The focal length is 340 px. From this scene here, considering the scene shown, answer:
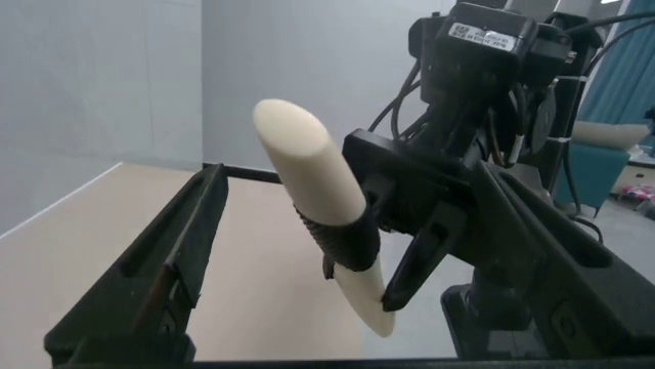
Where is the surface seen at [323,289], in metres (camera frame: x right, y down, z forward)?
(-0.006, 0.173, 0.580)

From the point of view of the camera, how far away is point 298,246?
680 mm

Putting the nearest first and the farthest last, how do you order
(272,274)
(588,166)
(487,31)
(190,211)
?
(190,211) → (487,31) → (272,274) → (588,166)

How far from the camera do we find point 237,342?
1.481 feet

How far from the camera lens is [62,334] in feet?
0.216

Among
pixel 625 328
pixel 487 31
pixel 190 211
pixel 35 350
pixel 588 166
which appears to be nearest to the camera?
pixel 625 328

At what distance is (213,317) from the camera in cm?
48.1

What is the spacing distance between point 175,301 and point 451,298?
1.653 ft

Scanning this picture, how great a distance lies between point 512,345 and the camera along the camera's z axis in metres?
0.437

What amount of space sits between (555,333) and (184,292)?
0.315ft

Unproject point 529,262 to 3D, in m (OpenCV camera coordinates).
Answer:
(0.055, 0.020, 0.092)

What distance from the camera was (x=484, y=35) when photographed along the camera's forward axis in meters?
0.201

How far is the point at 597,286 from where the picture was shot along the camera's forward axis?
73mm

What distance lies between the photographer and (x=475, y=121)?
227 millimetres

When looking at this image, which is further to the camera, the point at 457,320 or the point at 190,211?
the point at 457,320

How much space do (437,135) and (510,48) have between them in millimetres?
65

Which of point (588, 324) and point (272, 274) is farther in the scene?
point (272, 274)

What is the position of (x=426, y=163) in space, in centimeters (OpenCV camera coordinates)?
(6.3, -1.6, 21.4)

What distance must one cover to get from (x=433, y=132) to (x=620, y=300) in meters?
0.173

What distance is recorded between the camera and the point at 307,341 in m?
0.476

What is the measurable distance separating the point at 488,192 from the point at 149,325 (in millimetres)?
106

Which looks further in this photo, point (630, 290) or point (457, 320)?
point (457, 320)

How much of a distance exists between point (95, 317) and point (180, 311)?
21 mm
